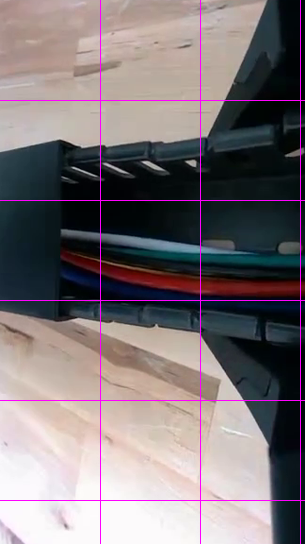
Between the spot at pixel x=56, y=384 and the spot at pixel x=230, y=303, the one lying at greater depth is the spot at pixel x=56, y=384.
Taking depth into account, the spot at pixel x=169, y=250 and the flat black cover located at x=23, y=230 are 4 cm apart.
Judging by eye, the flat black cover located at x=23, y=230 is 9 cm from the camera.
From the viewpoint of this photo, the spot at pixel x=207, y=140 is 7 cm away.
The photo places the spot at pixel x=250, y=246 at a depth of 10 cm.
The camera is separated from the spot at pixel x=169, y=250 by 9 cm.
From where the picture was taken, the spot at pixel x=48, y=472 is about 17 cm away.
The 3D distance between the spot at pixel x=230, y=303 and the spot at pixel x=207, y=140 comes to 4 cm.
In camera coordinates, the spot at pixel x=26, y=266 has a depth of 9 cm.
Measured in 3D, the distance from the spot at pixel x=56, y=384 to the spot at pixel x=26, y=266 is 9 cm.
